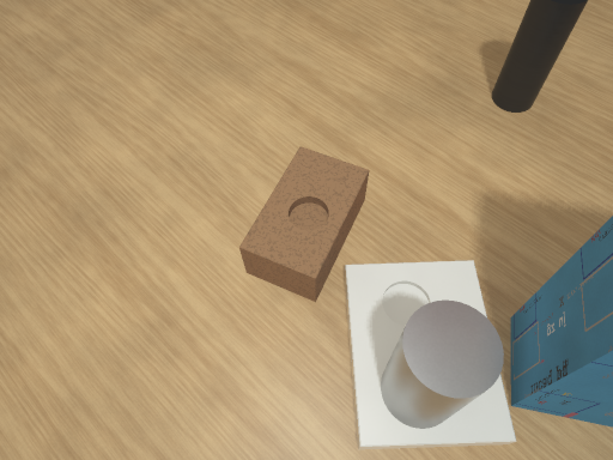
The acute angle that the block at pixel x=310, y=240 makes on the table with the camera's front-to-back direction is 26 deg.
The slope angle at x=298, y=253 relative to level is 0 deg.
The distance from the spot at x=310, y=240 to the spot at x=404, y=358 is 87 millimeters.
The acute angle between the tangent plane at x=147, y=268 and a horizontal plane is 0 deg.
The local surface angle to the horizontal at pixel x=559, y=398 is 90 deg.
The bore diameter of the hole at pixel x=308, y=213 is 20 millimeters.
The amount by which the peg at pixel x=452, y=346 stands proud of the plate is 62 millimeters.
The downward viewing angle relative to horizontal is 59 deg.
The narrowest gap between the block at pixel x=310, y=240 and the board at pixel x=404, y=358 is 7 millimeters.
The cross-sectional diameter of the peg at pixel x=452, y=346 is 33 millimeters.
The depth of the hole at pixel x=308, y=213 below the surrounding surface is 6 millimeters.
